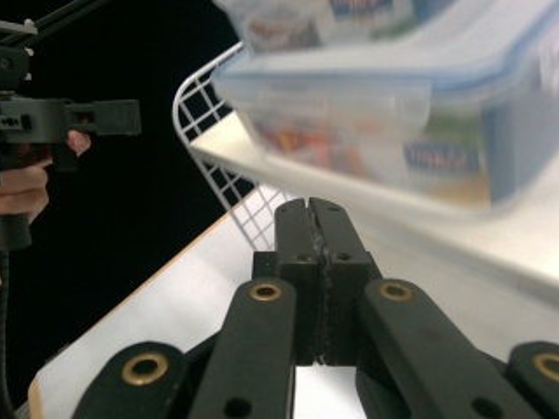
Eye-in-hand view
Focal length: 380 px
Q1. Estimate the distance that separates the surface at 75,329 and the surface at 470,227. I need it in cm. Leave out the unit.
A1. 132.6

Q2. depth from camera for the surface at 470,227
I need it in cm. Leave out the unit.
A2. 15.6

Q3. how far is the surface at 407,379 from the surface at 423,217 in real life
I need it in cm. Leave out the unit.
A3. 12.7

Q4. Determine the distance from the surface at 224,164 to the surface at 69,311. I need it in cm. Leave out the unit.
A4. 110.8

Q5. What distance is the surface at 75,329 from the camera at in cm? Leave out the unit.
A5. 119.9

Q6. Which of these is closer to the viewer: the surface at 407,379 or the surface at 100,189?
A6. surface at 407,379

